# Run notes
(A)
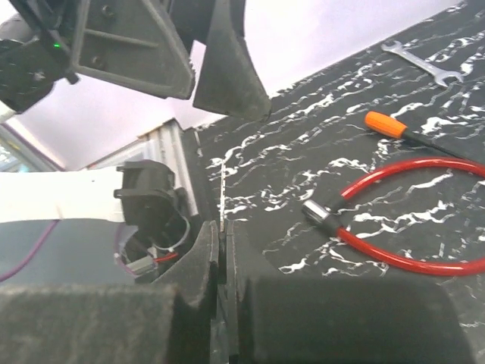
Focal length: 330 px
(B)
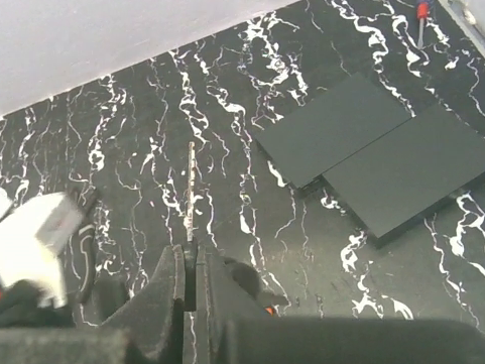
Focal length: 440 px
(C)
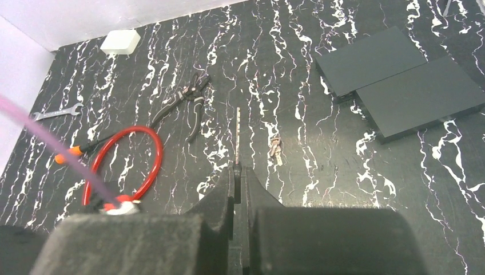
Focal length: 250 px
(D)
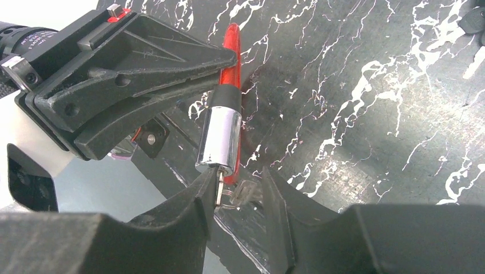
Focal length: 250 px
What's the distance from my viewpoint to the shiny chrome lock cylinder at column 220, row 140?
15.0 centimeters
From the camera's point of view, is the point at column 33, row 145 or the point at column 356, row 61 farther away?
the point at column 356, row 61
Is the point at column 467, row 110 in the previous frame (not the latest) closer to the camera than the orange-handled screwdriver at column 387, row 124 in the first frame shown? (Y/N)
Y
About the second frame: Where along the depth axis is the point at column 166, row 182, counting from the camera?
58.9 centimeters
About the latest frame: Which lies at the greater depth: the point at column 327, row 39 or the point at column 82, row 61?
the point at column 327, row 39
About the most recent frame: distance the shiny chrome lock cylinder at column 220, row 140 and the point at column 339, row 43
23.6 centimeters
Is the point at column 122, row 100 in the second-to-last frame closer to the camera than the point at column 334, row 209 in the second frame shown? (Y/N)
N
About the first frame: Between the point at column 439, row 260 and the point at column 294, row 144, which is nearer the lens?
the point at column 439, row 260
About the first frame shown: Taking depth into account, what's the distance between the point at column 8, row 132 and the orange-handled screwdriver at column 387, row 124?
68.2 centimeters
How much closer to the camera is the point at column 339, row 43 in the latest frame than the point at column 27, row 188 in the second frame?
33.9 centimeters
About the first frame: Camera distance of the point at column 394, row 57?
63.2 centimeters
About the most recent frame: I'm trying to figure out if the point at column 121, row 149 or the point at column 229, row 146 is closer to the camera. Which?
the point at column 229, row 146
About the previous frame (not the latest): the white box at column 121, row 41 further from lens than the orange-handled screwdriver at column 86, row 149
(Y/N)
Y
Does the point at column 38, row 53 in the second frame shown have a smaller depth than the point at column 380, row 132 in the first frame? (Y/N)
N
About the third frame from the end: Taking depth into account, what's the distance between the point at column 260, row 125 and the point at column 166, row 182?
15.0 centimeters
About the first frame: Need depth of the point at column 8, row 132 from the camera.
61.5 centimeters
